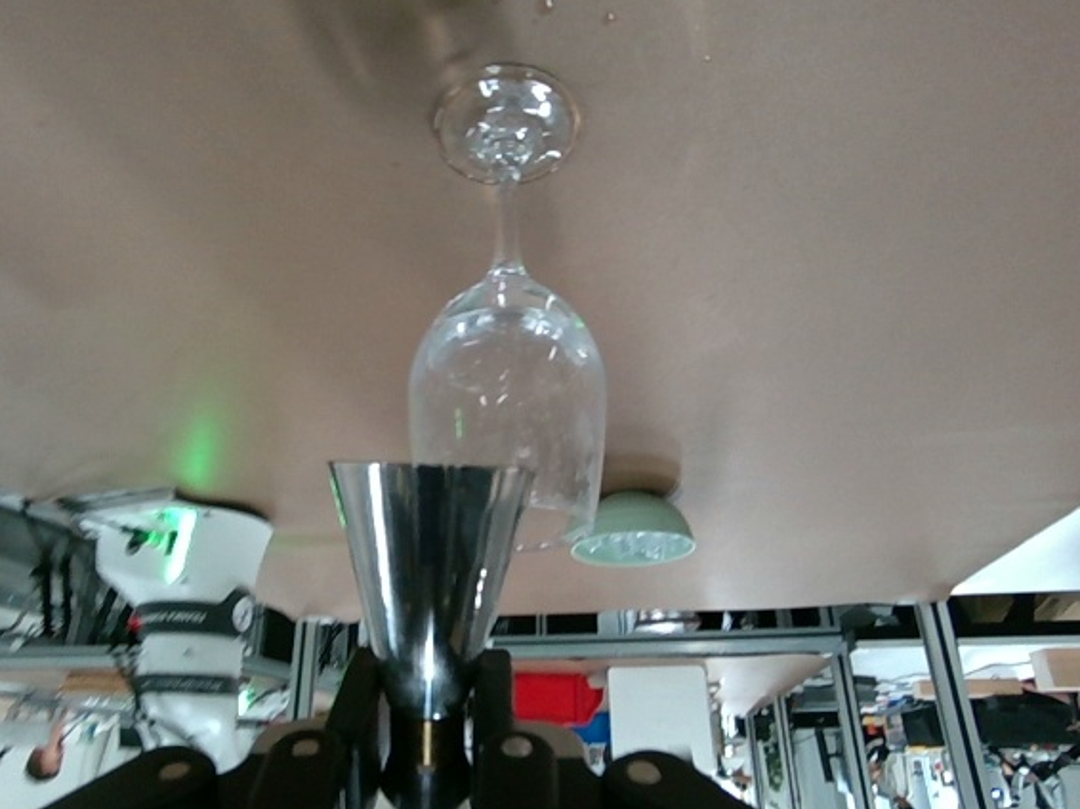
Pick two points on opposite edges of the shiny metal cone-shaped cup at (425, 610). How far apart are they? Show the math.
Real size ≈ 4.8 cm
Endpoints: (421, 718), (431, 466)
Apparent size = √((431 − 421)² + (718 − 466)²) = 252 px
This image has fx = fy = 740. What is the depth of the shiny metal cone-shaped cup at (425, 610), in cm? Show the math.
Distance from the camera = focal length × real size ÷ apparent size = 740 × 4.8 ÷ 252 = 14.1 cm
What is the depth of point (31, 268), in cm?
44.9
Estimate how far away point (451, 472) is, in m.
0.131
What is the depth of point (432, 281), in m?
0.458
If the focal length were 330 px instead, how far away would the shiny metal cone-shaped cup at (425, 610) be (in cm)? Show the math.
Distance from the camera = focal length × real size ÷ apparent size = 330 × 4.8 ÷ 252 = 6.3 cm
